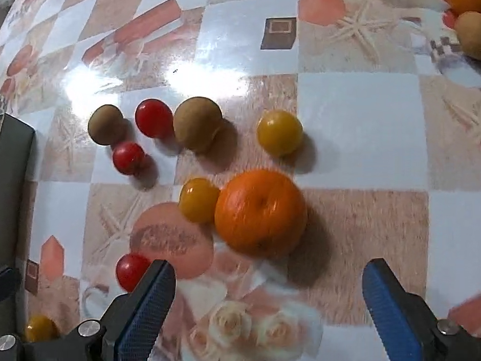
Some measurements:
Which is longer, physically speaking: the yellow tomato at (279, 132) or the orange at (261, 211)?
orange
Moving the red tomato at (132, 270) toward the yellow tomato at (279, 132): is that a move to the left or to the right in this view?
right
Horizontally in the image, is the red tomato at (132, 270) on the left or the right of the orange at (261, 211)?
left
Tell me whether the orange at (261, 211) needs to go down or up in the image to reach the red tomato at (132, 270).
down
